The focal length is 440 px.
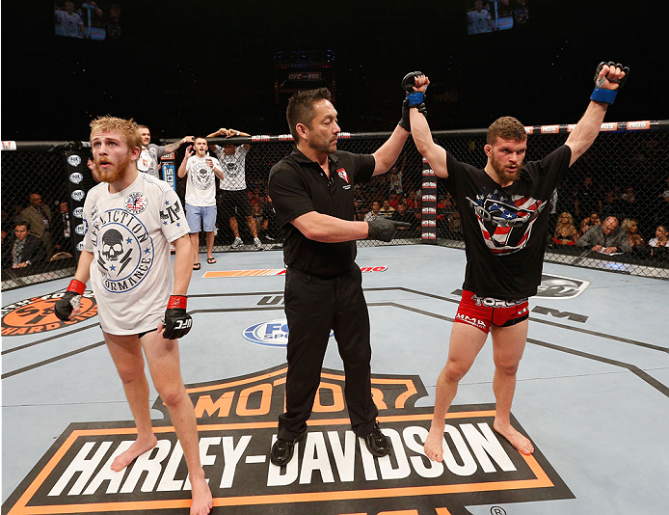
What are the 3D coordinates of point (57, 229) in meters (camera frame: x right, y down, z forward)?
(-4.37, -0.45, 6.89)

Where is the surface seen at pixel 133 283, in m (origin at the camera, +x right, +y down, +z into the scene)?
(-0.82, 0.10, 1.79)

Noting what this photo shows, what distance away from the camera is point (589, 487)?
187 cm

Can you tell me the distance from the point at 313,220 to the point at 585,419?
1854 millimetres

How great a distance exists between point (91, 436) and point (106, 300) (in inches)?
36.8

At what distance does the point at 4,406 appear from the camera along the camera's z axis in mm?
2605

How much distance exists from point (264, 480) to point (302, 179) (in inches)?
53.7

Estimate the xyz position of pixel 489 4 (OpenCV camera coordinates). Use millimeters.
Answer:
(4211, -6887, 11875)

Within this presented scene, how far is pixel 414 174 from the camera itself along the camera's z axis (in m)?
10.6

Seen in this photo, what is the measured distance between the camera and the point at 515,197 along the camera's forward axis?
1.90m

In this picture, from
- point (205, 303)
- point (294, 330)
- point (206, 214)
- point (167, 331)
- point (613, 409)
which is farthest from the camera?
point (206, 214)

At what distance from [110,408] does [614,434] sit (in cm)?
276

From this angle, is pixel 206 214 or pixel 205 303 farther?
pixel 206 214

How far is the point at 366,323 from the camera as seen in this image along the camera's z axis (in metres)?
2.18

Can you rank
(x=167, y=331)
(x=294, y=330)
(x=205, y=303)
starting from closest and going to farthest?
(x=167, y=331) → (x=294, y=330) → (x=205, y=303)

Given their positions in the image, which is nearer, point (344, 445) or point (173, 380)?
point (173, 380)

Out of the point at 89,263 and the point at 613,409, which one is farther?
the point at 613,409

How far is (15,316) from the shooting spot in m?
4.11

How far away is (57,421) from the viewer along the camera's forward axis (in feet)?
7.91

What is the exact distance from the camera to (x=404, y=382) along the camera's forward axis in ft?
9.14

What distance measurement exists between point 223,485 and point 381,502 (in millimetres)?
699

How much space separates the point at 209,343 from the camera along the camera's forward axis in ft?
11.3

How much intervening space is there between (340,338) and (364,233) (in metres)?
0.60
